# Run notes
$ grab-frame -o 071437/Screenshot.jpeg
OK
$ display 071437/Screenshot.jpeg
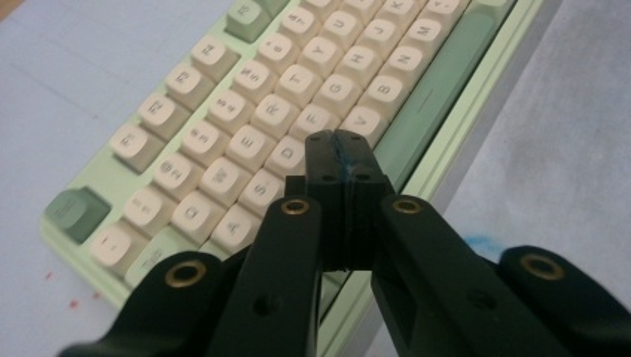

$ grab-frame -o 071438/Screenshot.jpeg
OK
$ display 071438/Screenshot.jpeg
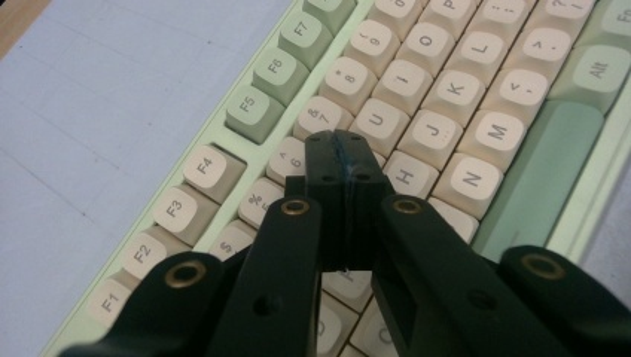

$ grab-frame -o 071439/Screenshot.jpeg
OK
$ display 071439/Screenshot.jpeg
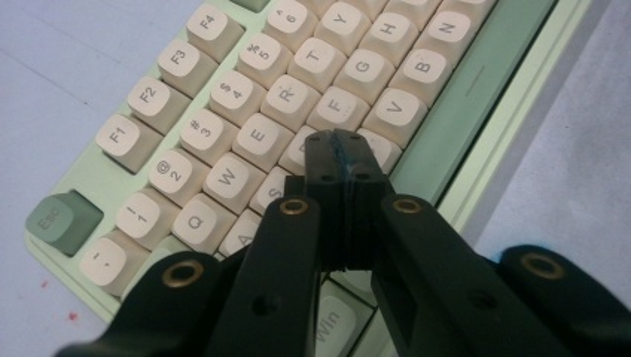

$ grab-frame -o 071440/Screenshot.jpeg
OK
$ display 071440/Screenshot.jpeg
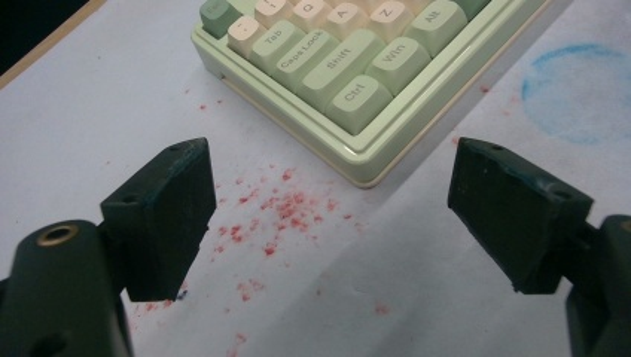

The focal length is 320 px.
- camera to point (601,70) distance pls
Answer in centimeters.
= 12.8
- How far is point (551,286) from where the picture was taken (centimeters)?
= 7.4
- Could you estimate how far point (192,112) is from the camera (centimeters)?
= 19.8
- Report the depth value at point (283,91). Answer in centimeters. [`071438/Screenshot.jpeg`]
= 12.6
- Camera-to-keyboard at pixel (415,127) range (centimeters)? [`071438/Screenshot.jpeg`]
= 11.4
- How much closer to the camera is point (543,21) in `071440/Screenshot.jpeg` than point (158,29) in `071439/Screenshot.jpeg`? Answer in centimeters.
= 4.2
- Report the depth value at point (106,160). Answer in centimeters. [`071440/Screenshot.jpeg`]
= 20.5
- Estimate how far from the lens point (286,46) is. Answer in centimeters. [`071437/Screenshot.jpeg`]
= 15.4
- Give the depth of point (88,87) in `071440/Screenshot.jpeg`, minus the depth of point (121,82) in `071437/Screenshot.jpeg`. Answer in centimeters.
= 4.3
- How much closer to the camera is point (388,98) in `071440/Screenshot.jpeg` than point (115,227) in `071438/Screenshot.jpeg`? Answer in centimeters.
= 3.7
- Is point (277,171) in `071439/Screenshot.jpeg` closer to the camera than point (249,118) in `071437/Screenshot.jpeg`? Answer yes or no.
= Yes.
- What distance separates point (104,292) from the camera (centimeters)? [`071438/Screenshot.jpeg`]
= 11.1
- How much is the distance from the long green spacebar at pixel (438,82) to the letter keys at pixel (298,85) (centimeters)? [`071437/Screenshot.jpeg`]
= 6.2
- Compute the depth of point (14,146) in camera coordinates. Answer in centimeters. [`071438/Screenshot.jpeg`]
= 20.1
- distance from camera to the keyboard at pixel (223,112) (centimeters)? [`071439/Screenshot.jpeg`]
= 12.2
